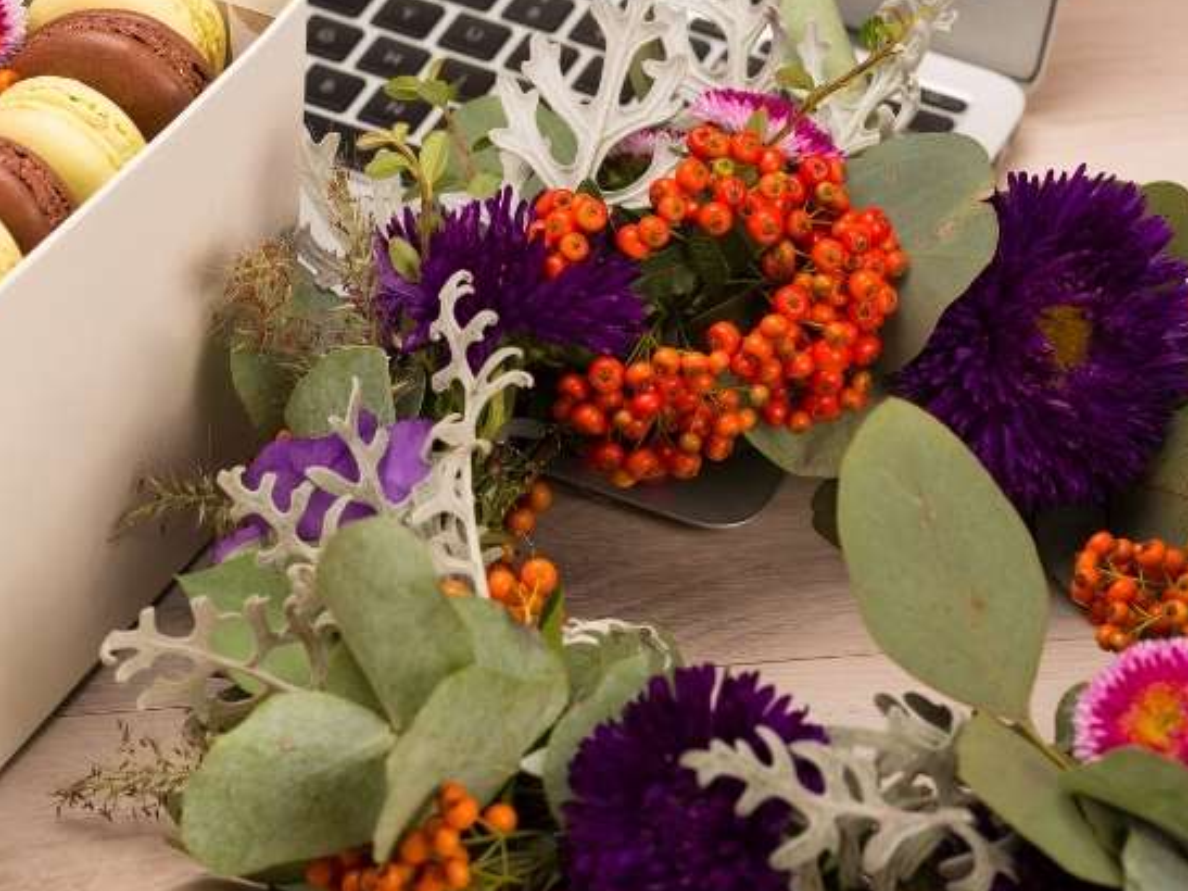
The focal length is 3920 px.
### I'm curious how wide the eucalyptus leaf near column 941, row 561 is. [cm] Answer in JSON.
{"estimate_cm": 3.8}

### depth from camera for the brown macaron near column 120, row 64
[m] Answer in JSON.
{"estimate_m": 0.918}

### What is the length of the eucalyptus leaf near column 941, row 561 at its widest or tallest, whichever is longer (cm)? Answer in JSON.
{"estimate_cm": 6.9}

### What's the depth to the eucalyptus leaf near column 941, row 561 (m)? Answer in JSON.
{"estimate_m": 0.817}

